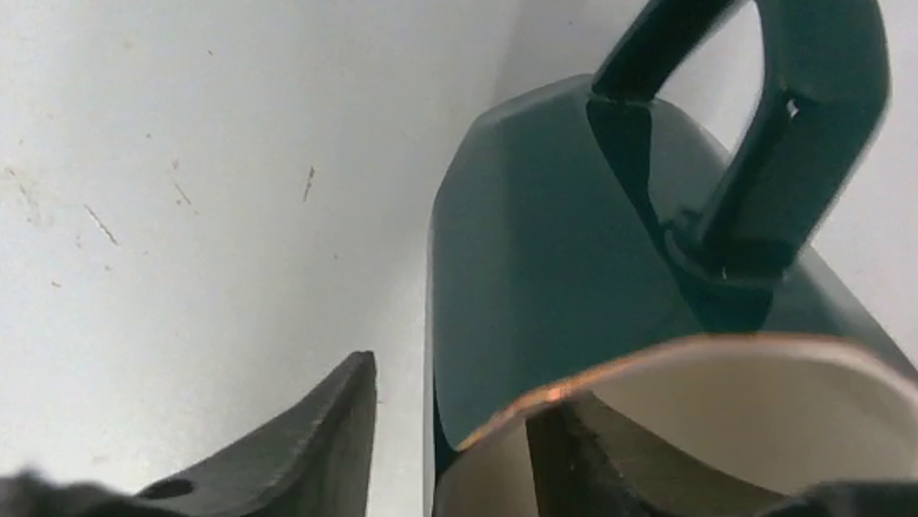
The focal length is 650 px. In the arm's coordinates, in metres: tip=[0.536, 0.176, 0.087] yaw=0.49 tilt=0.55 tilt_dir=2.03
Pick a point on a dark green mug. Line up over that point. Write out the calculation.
Dark green mug: pixel (547, 252)
Where the gripper would land: (447, 272)
Offset right in the picture ≈ 0.020 m
Offset up in the picture ≈ 0.028 m
Picture right, in the arm's axes = (cos(yaw), sin(yaw)) = (cos(0.49), sin(0.49)) = (0.882, 0.471)
Picture up, in the arm's axes = (-sin(yaw), cos(yaw)) = (-0.471, 0.882)
Move = offset right · picture right + offset up · picture up = 0.020 · (0.882, 0.471) + 0.028 · (-0.471, 0.882) = (0.004, 0.034) m
Target = tip + move = (0.536, 0.176) + (0.004, 0.034) = (0.540, 0.210) m
Distance to move = √(0.004² + 0.034²) = 0.034 m
Already lined up (within 0.02 m)? 0.034 ≥ 0.02, so no
